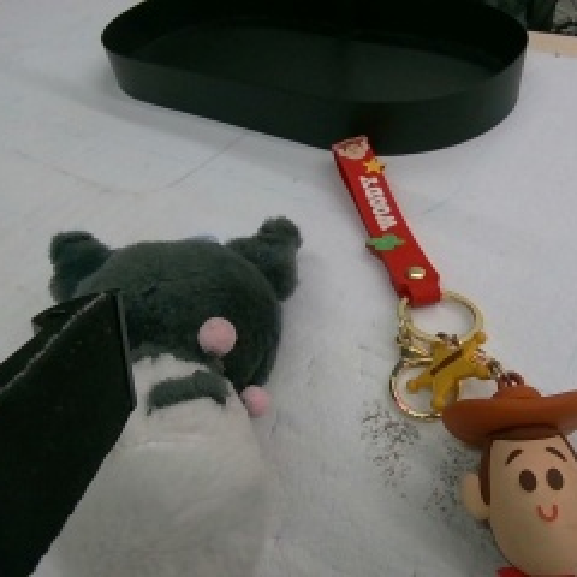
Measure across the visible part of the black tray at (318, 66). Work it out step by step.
Actual size ≈ 25.2 cm
Opposite edges: (116, 78), (520, 78)
Size in the image = 520 − 116 = 404 px
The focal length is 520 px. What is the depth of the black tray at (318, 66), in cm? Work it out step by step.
Distance = focal length × actual size ÷ size in the image = 520 × 25.2 ÷ 404 = 32.4 cm
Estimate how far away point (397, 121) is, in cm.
25.8
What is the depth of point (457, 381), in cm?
16.1
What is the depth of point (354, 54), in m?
0.365
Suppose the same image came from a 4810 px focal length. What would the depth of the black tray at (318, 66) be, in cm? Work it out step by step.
Distance = focal length × actual size ÷ size in the image = 4810 × 25.2 ÷ 404 = 300.0 cm
